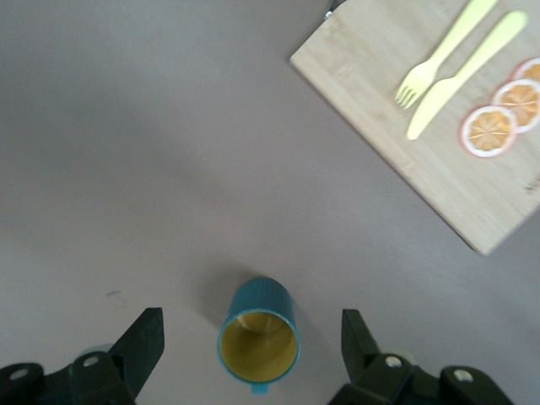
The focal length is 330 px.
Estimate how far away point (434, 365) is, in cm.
42.6
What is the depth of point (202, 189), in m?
0.400
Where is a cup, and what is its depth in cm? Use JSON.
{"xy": [257, 336], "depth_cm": 40.9}
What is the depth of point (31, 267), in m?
0.413
